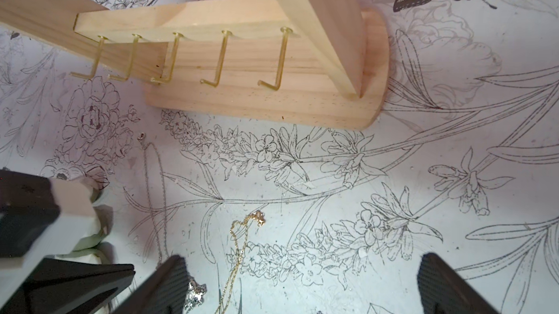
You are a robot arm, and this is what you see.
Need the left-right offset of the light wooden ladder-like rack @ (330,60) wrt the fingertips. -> Probably 1.4 centimeters right.
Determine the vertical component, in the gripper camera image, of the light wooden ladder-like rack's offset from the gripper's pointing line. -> Go 5.1 centimeters up.
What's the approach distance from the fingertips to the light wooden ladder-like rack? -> Something like 7.3 centimeters.
